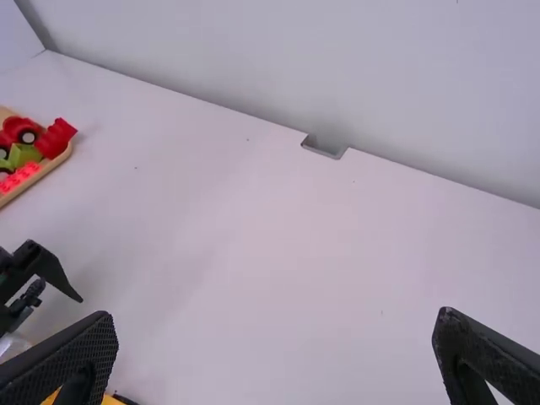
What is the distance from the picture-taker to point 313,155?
1.560 ft

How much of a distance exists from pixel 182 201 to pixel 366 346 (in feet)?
0.934

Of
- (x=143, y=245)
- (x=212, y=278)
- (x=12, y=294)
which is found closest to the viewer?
(x=12, y=294)

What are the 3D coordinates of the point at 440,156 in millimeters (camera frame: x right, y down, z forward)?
(221, -65, 429)

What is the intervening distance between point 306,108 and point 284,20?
0.412 feet

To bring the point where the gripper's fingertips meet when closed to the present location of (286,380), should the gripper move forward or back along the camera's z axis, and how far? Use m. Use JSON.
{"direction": "forward", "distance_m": 0.205}

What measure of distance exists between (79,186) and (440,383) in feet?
1.663

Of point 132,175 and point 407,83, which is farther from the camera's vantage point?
point 132,175

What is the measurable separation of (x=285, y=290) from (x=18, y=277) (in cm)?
24.5

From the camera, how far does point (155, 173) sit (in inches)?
19.01

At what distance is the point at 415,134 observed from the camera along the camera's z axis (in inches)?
16.83

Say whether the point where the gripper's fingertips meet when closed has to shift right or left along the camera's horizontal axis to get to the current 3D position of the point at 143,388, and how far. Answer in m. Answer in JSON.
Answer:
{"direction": "left", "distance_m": 0.120}

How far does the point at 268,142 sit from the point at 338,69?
0.472ft

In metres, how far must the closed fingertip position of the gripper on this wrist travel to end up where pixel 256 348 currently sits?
0.247

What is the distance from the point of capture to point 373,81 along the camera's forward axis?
1.337 feet

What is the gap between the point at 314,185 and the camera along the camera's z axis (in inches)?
17.35

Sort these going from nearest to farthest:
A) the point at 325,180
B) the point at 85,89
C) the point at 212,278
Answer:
the point at 212,278 → the point at 325,180 → the point at 85,89

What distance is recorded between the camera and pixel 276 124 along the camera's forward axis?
0.528 meters

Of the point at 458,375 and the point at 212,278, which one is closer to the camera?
the point at 458,375

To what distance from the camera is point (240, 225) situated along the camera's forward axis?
16.19 inches

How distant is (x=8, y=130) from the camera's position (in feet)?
1.768

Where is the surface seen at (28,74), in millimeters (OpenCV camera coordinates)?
(-530, -288, 715)

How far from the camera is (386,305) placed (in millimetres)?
332

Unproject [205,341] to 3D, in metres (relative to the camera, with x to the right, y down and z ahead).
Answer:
(-0.065, 0.134, 0.328)

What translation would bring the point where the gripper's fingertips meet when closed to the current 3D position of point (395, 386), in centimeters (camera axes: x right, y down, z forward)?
(10.8, 12.3, 19.3)

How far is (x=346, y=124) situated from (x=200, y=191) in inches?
9.03

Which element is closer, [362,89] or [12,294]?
[12,294]
